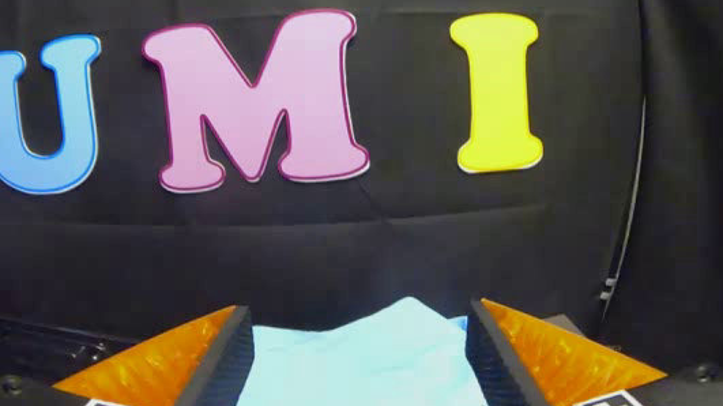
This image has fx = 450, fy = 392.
(1) What's the distance from my viewpoint to the surface at <381, 2> (cm)? Use a full sentence.
Solution: Along the camera's viewing axis, the surface at <381, 2> is 62.9 cm out.
(2) Work out how far the surface at <155, 235> is from the surface at <648, 308>. In cm, please. Use a full sentence.
Solution: The segment joining the surface at <155, 235> and the surface at <648, 308> has a length of 92.8 cm.
(3) Find the depth of the surface at <648, 308>. In cm, please. Use a full sentence.
Solution: Measured from the camera, the surface at <648, 308> is 73.1 cm away.
(4) camera to the surface at <557, 60> distance pls
In cm, please. Use a full sentence.
Solution: The surface at <557, 60> sits 67.0 cm from the camera.
(5) Give me the range from the camera to the surface at <120, 275>. In cm, please. Use a full sentence.
Solution: The depth of the surface at <120, 275> is 72.8 cm.
(6) What is the depth value of the surface at <155, 235> (cm)? Use a full sentence.
Solution: The range from the camera to the surface at <155, 235> is 71.0 cm.
(7) Q: distance between the surface at <170, 124> and the surface at <381, 2> (cm)? Use a full sentence.
Solution: The distance from the surface at <170, 124> to the surface at <381, 2> is 40.8 cm.
(8) I'd like to know the distance between the surface at <648, 27> and the surface at <120, 275>. In cm, please. Use a full sentence.
Solution: distance from the surface at <648, 27> to the surface at <120, 275> is roughly 111.7 cm
